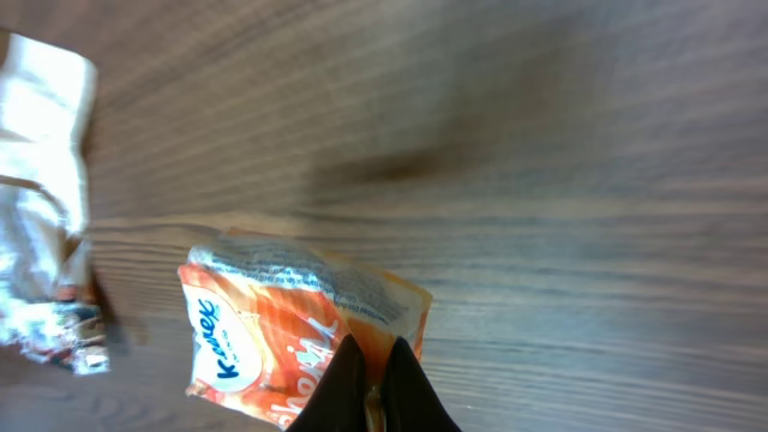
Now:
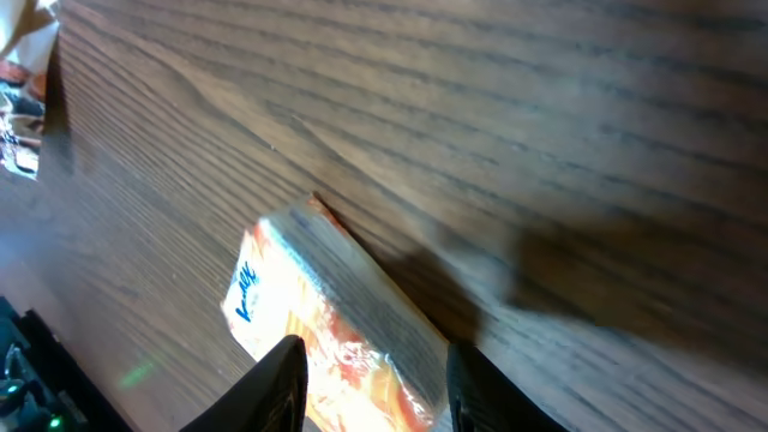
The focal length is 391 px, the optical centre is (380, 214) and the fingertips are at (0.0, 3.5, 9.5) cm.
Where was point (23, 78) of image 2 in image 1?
[74, 293]
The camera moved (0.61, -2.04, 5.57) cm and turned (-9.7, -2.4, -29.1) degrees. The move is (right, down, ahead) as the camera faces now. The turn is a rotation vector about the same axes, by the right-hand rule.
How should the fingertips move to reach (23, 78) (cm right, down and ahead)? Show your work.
Same point in image 1: (74, 293)
Lens distortion: small
Corrected for the turn = (74, 293) rotated by (9.7, 2.4, 29.1) degrees = (112, 76)
Disparity in x = 112 − 23 = 89 px
Pixels from centre = 112 − 380 = -268 px
Depth = (focal length × move right − pixels from centre × move ahead) / disparity = (391 × 0.61 − (-268) × 5.57) / 89 = (238.51 − (-1492.76)) / 89 = 1731.27 / 89 = 19.5 cm
Right of the camera ≈ -18.0 cm
Down from the camera ≈ -6.8 cm
From the fingertips = (right, down, depth) − fingertips = (-18.0, -6.8, 19.5) − (0.0, 3.5, 9.5) = (-18.0, -10.3, 10.0) cm
If I closed now, would that point be between the fingertips? no
